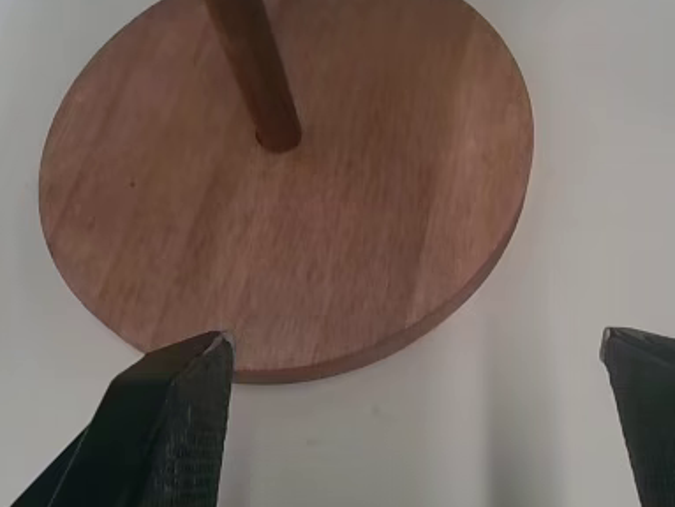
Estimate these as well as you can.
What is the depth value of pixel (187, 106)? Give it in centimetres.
roughly 21.6 centimetres
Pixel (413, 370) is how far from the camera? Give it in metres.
roughly 0.179 metres
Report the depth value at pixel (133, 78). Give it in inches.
roughly 8.9 inches
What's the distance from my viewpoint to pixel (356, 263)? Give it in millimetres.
roughly 184 millimetres
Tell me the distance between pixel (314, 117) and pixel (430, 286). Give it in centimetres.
roughly 6.4 centimetres
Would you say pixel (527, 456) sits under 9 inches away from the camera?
yes
